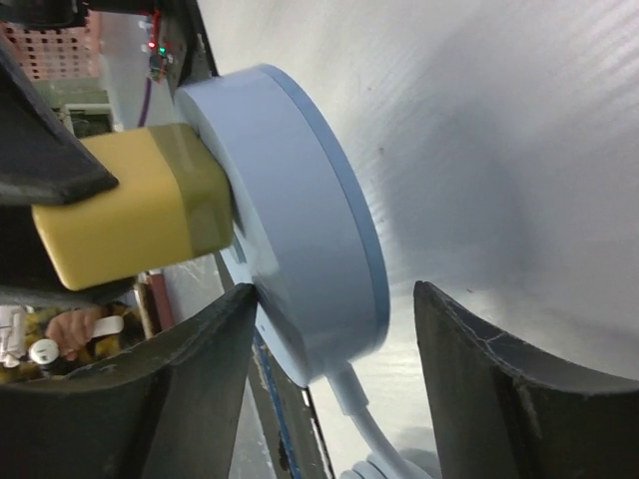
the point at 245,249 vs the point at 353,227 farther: The point at 245,249
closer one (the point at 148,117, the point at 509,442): The point at 509,442
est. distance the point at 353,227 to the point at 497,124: 6.5 centimetres
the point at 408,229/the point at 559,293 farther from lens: The point at 408,229
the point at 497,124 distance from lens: 13.4 centimetres
